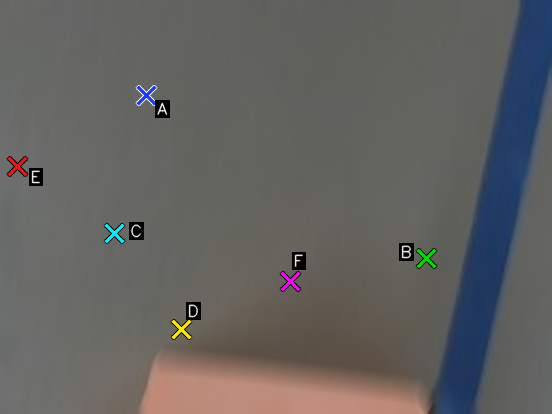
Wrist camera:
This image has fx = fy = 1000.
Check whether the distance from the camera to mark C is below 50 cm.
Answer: yes
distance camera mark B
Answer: Maybe 22.6 cm.
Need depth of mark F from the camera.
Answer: It's 22.6 cm away.
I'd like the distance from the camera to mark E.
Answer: Around 22.3 cm.
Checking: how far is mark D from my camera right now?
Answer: Roughly 22.7 cm.
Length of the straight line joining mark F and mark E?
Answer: About 6.6 cm, straight-line.
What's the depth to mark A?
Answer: It's about 22.2 cm away.
